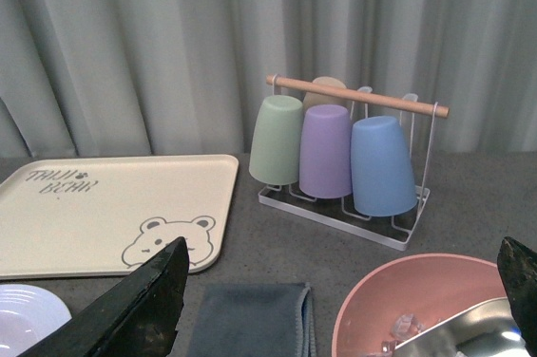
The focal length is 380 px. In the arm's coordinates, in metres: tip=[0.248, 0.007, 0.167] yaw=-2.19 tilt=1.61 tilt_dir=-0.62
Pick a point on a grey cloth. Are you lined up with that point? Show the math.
Grey cloth: pixel (252, 333)
Spot straight below the gripper: below the picture
Error right in the picture ≈ -0.067 m
Error up in the picture ≈ 0.175 m
Picture right, in the arm's axes = (cos(yaw), sin(yaw)) = (cos(-2.19), sin(-2.19)) = (-0.580, -0.814)
Picture up, in the arm's axes = (-sin(yaw), cos(yaw)) = (0.814, -0.580)
Move = error right × picture right + error up × picture up = -0.067 × (-0.580, -0.814) + 0.175 × (0.814, -0.580) = (0.181, -0.047) m
New position = tip + move = (0.248, 0.007) + (0.181, -0.047) = (0.429, -0.040) m
Distance to move = √(0.181² + (-0.047)²) = 0.187 m
Lined up (within 0.02 m)? 0.187 ≥ 0.02, so no
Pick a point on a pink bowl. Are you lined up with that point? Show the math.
Pink bowl: pixel (380, 301)
Spot straight below the gripper: below the picture
Error right in the picture ≈ 0.053 m
Error up in the picture ≈ 0.160 m
Picture right, in the arm's axes = (cos(yaw), sin(yaw)) = (cos(-2.19), sin(-2.19)) = (-0.580, -0.814)
Picture up, in the arm's axes = (-sin(yaw), cos(yaw)) = (0.814, -0.580)
Move = error right × picture right + error up × picture up = 0.053 × (-0.580, -0.814) + 0.160 × (0.814, -0.580) = (0.100, -0.136) m
New position = tip + move = (0.248, 0.007) + (0.100, -0.136) = (0.348, -0.129) m
Distance to move = √(0.100² + (-0.136)²) = 0.169 m
Lined up (within 0.02 m)? 0.169 ≥ 0.02, so no
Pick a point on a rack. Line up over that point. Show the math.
Rack: pixel (356, 96)
Spot straight below the gripper: below the picture
Error right in the picture ≈ 0.056 m
Error up in the picture ≈ 0.386 m
Picture right, in the arm's axes = (cos(yaw), sin(yaw)) = (cos(-2.19), sin(-2.19)) = (-0.580, -0.814)
Picture up, in the arm's axes = (-sin(yaw), cos(yaw)) = (0.814, -0.580)
Move = error right × picture right + error up × picture up = 0.056 × (-0.580, -0.814) + 0.386 × (0.814, -0.580) = (0.282, -0.269) m
New position = tip + move = (0.248, 0.007) + (0.282, -0.269) = (0.530, -0.262) m
Distance to move = √(0.282² + (-0.269)²) = 0.390 m
Lined up before the move (within 0.02 m)? 0.390 ≥ 0.02, so no
